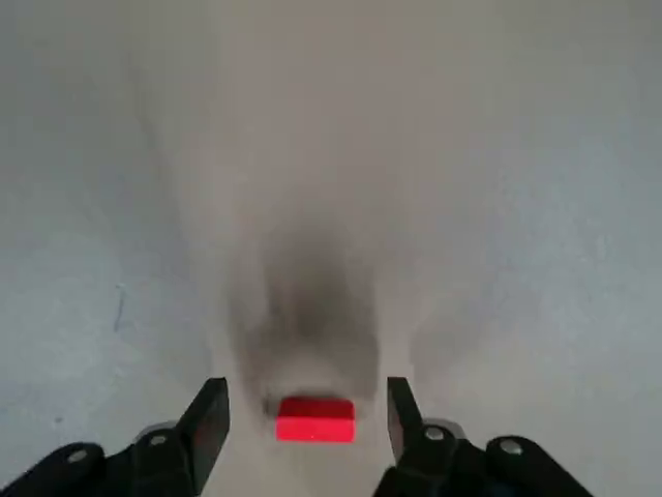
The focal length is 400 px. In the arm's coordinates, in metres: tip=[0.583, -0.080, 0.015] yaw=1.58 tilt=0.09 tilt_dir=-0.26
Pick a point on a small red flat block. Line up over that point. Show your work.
Small red flat block: at (316, 419)
Going straight down, the gripper lands at: (312, 375)
Offset right in the picture: about 0.002 m
Offset up in the picture: about -0.013 m
Picture right, in the arm's axes = (cos(yaw), sin(yaw)) = (cos(1.58), sin(1.58)) = (-0.009, 1.000)
Picture up, in the arm's axes = (-sin(yaw), cos(yaw)) = (-1.000, -0.009)
Move = offset right * picture right + offset up * picture up = 0.002 * (-0.009, 1.000) + (-0.013) * (-1.000, -0.009) = (0.013, 0.002) m
Target = tip + move = (0.583, -0.080) + (0.013, 0.002) = (0.596, -0.078) m
Length of the move = sqrt(0.013^2 + 0.002^2) = 0.013 m
Already lined up (within 0.02 m)? 0.013 < 0.02, so yes
